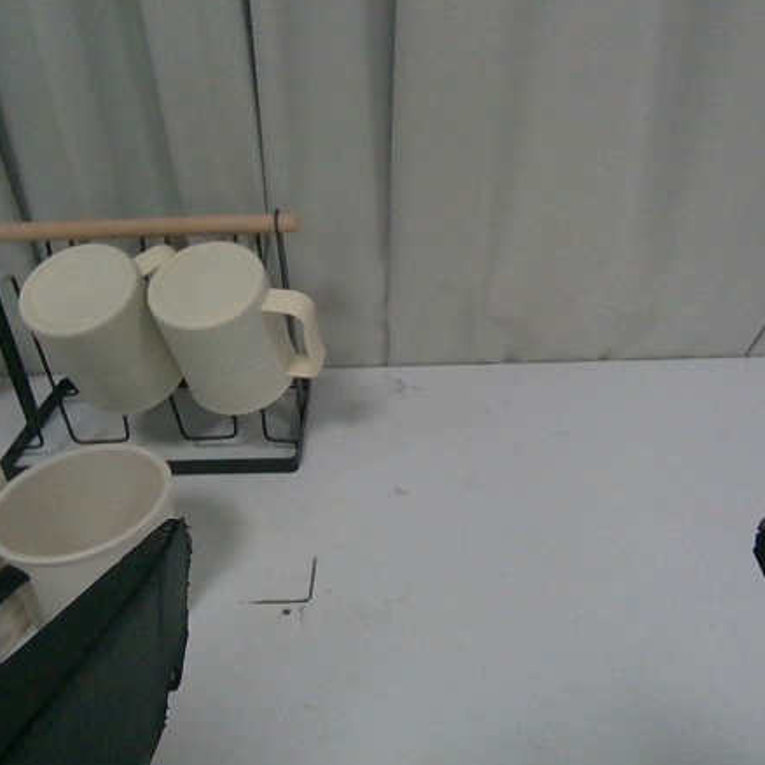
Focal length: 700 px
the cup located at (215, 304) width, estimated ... 8.9 cm
